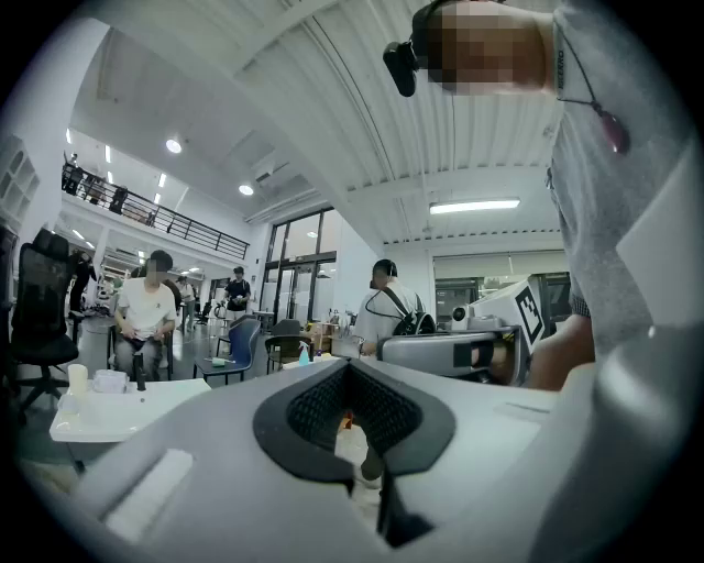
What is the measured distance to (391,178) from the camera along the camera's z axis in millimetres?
1890

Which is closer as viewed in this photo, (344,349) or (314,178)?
(314,178)

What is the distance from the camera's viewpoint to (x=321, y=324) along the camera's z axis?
12.168ft

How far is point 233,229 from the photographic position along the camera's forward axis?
6136mm

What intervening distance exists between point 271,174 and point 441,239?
4.884 metres

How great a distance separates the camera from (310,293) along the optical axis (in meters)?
5.082

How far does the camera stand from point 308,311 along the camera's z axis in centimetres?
494.3

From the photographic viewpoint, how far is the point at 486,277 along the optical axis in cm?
300.8

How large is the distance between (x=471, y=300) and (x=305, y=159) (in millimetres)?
3876

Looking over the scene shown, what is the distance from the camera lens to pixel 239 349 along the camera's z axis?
1299 mm

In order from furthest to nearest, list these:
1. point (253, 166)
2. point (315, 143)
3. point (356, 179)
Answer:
point (253, 166) > point (356, 179) > point (315, 143)

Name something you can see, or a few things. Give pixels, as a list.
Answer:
- cup [77, 379]

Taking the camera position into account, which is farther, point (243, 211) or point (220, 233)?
point (243, 211)

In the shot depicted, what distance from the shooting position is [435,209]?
74.54 inches

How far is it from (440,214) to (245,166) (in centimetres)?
638.8

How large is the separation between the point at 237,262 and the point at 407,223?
21.613ft

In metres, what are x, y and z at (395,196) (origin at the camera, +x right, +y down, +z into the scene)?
(0.632, -1.069, 2.003)

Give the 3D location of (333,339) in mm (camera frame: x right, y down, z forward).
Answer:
(-309, 1426, 3699)
